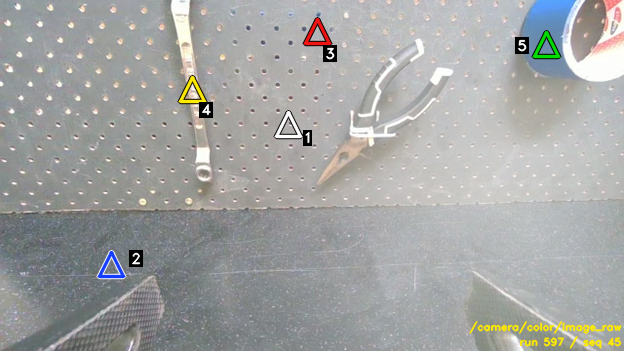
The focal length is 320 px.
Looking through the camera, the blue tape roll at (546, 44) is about 28.8 cm away.
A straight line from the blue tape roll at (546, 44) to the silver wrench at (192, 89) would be 33.0 cm long.
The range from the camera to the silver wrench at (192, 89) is 29.5 cm.
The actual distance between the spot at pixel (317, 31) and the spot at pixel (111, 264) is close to 29.3 cm.
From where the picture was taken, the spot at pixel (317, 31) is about 29.6 cm away.
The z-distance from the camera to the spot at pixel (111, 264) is 29.6 cm.
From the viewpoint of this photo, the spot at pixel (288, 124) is 33.3 cm away.
